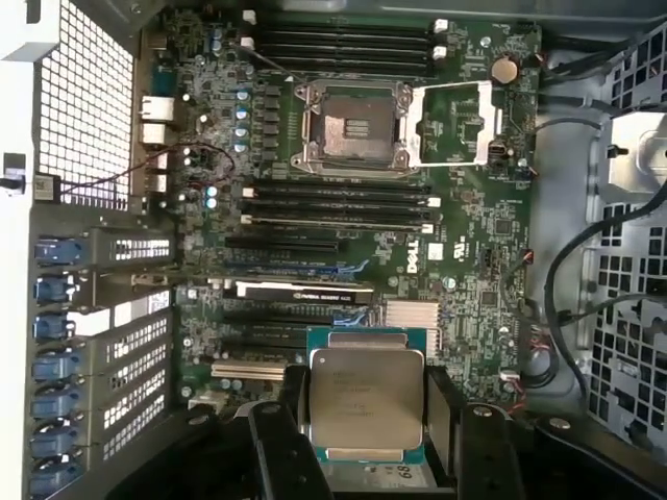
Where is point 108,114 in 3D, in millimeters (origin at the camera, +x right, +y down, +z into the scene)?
(-146, -92, 265)

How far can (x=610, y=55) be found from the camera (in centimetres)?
33.4

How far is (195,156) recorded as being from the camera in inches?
12.94

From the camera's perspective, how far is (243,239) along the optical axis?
1.084 feet

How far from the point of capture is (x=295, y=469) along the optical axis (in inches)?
3.27

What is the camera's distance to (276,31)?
324 millimetres

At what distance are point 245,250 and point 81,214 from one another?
12.2cm

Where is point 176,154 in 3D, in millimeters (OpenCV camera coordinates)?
(-125, -80, 326)

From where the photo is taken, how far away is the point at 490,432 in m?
0.098

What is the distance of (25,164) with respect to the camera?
0.600 feet

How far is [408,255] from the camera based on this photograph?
333 millimetres

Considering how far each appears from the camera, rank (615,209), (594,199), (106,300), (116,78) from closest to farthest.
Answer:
(106,300) < (116,78) < (615,209) < (594,199)

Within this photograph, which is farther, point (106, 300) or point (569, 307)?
point (569, 307)

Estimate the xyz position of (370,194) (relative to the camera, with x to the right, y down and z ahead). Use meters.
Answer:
(0.029, -0.049, 0.330)

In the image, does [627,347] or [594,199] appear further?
[594,199]

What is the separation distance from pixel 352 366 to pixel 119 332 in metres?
0.175

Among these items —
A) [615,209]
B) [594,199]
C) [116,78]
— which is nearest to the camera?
[116,78]

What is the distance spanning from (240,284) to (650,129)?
0.884 ft

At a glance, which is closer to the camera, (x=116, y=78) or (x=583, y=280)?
(x=116, y=78)

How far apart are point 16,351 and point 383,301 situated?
0.236m

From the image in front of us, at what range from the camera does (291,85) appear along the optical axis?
32.8 cm

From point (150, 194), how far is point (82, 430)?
0.171m

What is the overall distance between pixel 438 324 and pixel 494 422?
0.767 ft
